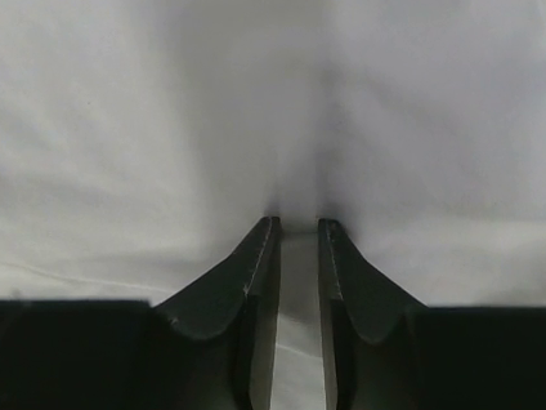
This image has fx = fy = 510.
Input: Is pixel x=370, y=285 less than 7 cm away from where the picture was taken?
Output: No
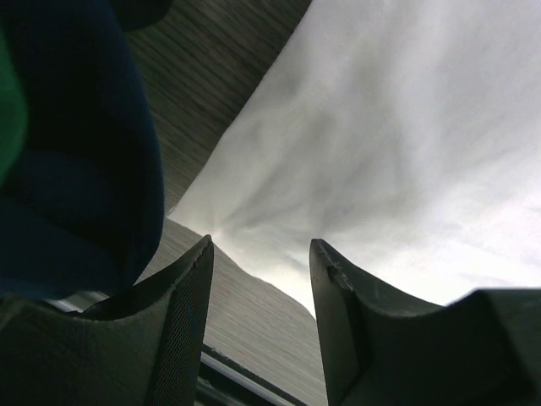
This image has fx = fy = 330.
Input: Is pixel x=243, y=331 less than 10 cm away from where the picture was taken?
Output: No
